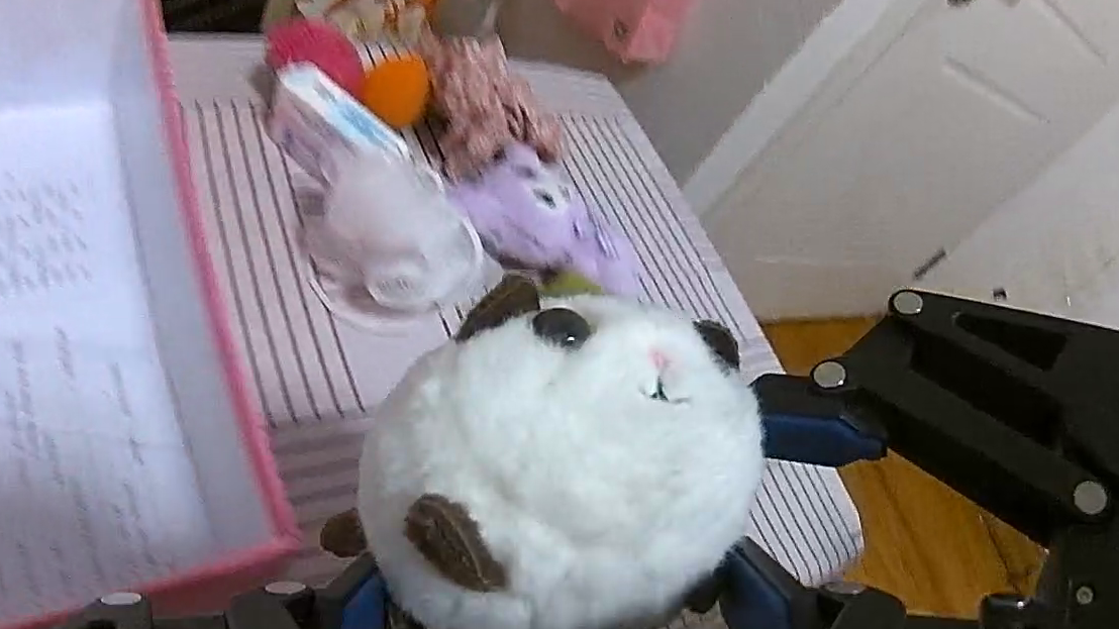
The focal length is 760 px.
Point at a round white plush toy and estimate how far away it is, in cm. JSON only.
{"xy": [561, 469], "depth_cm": 10.4}
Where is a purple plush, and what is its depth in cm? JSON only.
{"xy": [521, 206], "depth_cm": 35.6}
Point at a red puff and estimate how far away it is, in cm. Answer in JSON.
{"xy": [291, 41], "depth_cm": 33.6}
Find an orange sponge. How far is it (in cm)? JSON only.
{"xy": [398, 83], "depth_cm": 36.7}
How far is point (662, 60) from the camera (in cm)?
94.2
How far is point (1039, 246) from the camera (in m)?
1.41
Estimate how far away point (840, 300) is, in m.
1.59
